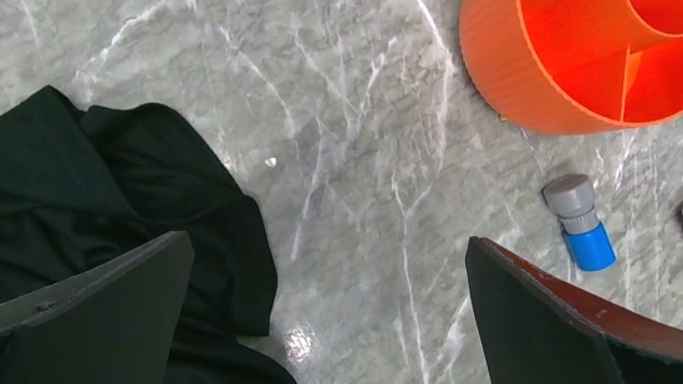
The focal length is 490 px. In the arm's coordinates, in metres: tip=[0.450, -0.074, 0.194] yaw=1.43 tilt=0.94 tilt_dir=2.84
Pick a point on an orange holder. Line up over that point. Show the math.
Orange holder: at (615, 41)
Going straight down, the gripper lands at: (281, 226)
Error right in the image ≈ 0.174 m
Error up in the image ≈ 0.105 m
Image right, in the arm's axes = (cos(yaw), sin(yaw)) = (cos(1.43), sin(1.43)) = (0.140, 0.990)
Image up, in the arm's axes = (-sin(yaw), cos(yaw)) = (-0.990, 0.140)
Move = error right × image right + error up × image up = 0.174 × (0.140, 0.990) + 0.105 × (-0.990, 0.140) = (-0.080, 0.187) m
New position = tip + move = (0.450, -0.074) + (-0.080, 0.187) = (0.370, 0.113) m
Distance to move = √((-0.080)² + 0.187²) = 0.203 m
Lined up before moving (within 0.02 m)? 0.203 ≥ 0.02, so no
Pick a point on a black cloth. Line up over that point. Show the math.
Black cloth: at (62, 188)
Going straight down, the gripper lands at: (281, 226)
Error right in the image ≈ -0.120 m
Error up in the image ≈ 0.021 m
Image right, in the arm's axes = (cos(yaw), sin(yaw)) = (cos(1.43), sin(1.43)) = (0.140, 0.990)
Image up, in the arm's axes = (-sin(yaw), cos(yaw)) = (-0.990, 0.140)
Move = error right × image right + error up × image up = -0.120 × (0.140, 0.990) + 0.021 × (-0.990, 0.140) = (-0.038, -0.116) m
New position = tip + move = (0.450, -0.074) + (-0.038, -0.116) = (0.412, -0.190) m
Distance to move = √((-0.038)² + (-0.116)²) = 0.122 m
Lined up before moving (within 0.02 m)? 0.122 ≥ 0.02, so no
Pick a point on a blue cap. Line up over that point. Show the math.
Blue cap: at (590, 247)
Going straight down, the gripper lands at: (281, 226)
Error right in the image ≈ 0.219 m
Error up in the image ≈ -0.014 m
Image right, in the arm's axes = (cos(yaw), sin(yaw)) = (cos(1.43), sin(1.43)) = (0.140, 0.990)
Image up, in the arm's axes = (-sin(yaw), cos(yaw)) = (-0.990, 0.140)
Move = error right × image right + error up × image up = 0.219 × (0.140, 0.990) + (-0.014) × (-0.990, 0.140) = (0.045, 0.215) m
New position = tip + move = (0.450, -0.074) + (0.045, 0.215) = (0.495, 0.141) m
Distance to move = √(0.045² + 0.215²) = 0.220 m
Lined up before moving (within 0.02 m)? 0.220 ≥ 0.02, so no
